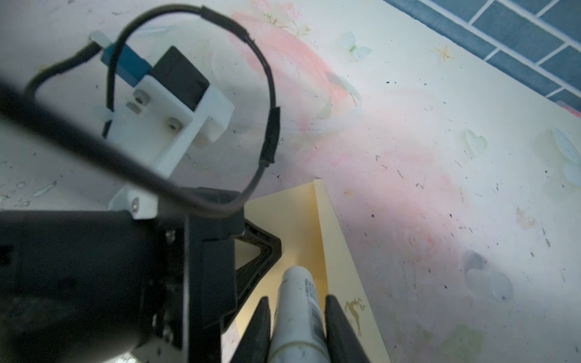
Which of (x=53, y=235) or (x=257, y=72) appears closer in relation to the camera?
(x=53, y=235)

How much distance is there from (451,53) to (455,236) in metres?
0.261

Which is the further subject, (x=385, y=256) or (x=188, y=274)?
(x=385, y=256)

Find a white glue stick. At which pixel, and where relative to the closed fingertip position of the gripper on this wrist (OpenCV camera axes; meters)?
(299, 308), offset (0.002, -0.010, -0.020)

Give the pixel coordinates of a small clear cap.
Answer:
(485,279)

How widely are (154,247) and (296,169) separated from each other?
0.468 feet

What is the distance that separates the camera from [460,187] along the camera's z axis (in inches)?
9.54

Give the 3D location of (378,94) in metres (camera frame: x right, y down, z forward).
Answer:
(0.105, -0.113, 0.258)

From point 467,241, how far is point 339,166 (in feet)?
0.526

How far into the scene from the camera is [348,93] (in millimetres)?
249

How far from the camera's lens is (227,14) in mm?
246

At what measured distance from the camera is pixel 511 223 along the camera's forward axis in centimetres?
24.3

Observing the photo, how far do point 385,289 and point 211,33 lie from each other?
0.314 metres

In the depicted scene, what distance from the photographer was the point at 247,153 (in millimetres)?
202

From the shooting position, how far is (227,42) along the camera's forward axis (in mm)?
235

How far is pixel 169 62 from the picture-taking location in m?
0.110

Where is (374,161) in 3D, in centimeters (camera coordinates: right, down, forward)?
(8.8, -3.0, 22.9)

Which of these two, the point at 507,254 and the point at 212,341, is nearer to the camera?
the point at 212,341

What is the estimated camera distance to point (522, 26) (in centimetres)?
30.0
